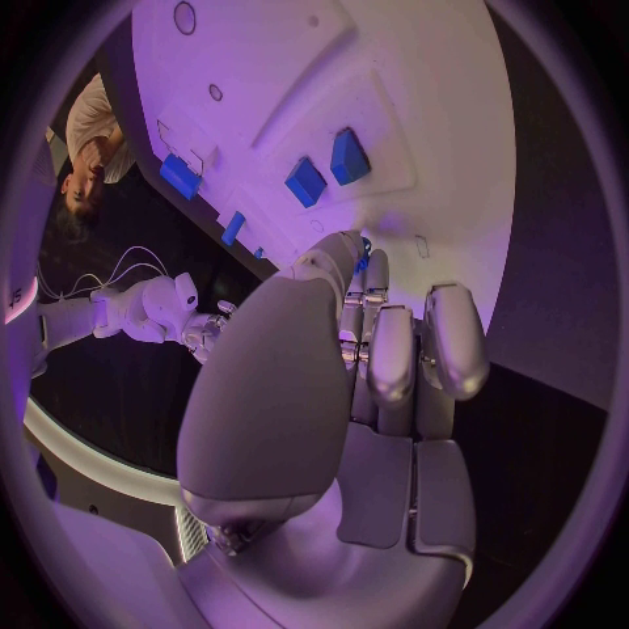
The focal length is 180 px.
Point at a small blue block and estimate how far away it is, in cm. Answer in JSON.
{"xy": [304, 182], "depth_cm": 9.9}
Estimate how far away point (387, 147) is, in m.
0.07
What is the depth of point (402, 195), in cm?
9.1
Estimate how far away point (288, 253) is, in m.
0.27
